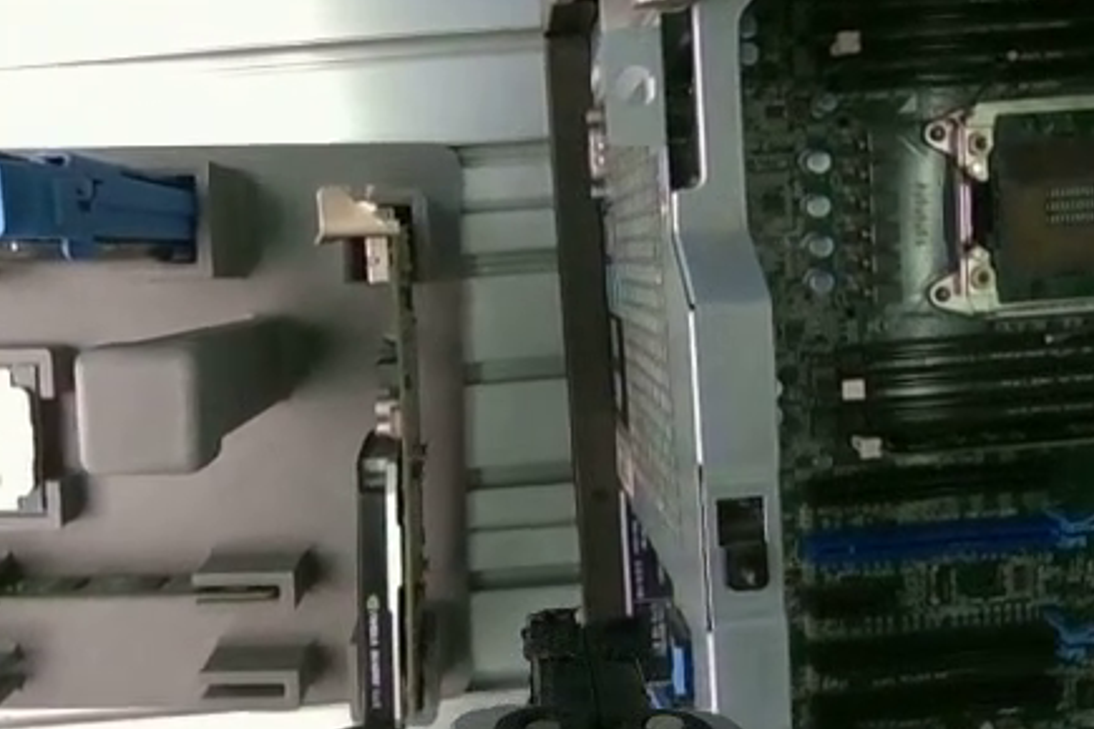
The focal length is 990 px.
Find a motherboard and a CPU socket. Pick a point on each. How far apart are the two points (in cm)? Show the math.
Motherboard: pixel (1042, 159), depth ≈ 34.3 cm
CPU socket: pixel (1070, 222), depth ≈ 34.5 cm
Offset across the image ≈ 2.4 cm
Depth offset = 34.5 − 34.3 = 0.2 cm
Total distance = √(offset across the image² + depth offset²) = √(2.4² + 0.2²) = 2.4 cm
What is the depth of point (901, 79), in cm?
33.9
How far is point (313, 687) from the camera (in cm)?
37.0
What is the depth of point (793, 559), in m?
0.36
